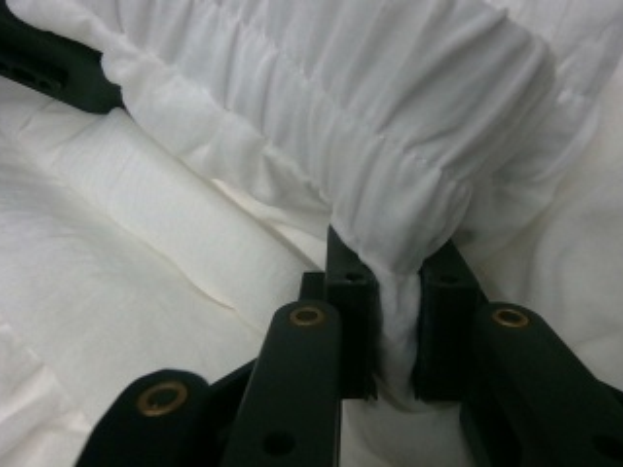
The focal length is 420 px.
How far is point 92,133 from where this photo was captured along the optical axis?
0.568 ft

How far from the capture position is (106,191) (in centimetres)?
16.7

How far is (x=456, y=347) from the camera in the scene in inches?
3.00

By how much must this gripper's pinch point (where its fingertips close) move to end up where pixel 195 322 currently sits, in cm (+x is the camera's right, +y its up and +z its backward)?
(-5.2, -2.1, -2.3)

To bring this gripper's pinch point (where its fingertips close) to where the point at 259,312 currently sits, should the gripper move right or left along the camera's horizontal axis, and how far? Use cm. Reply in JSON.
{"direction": "left", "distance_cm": 3.1}

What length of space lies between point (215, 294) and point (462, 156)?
9.1cm

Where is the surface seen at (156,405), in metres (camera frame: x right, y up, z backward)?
(-0.021, -0.023, -0.058)

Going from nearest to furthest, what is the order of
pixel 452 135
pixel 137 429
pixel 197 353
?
pixel 137 429 → pixel 452 135 → pixel 197 353

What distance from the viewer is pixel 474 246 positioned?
0.360 ft

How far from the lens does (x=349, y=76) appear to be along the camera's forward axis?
8.0 centimetres

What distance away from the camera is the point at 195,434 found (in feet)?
0.178

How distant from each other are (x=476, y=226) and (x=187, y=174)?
95 mm

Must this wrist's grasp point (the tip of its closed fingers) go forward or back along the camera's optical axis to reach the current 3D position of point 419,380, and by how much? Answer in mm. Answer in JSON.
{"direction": "back", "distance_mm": 31}

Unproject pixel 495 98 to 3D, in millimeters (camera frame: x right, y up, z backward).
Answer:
(32, 24, -71)

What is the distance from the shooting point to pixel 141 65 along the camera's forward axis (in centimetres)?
12.1

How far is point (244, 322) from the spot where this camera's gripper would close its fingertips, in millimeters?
47

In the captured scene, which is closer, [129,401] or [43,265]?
[129,401]

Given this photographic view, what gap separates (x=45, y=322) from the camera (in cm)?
13.5

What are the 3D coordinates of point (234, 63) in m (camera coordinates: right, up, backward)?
(-0.017, 0.039, -0.098)

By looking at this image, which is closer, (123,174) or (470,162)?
(470,162)

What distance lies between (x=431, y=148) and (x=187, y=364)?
89mm

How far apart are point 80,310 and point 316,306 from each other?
0.308 ft

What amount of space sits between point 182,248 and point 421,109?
0.097m

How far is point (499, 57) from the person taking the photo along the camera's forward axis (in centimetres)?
6.9

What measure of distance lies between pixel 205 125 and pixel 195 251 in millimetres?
44

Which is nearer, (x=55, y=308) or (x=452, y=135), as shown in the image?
(x=452, y=135)

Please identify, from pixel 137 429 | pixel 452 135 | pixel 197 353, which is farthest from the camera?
pixel 197 353
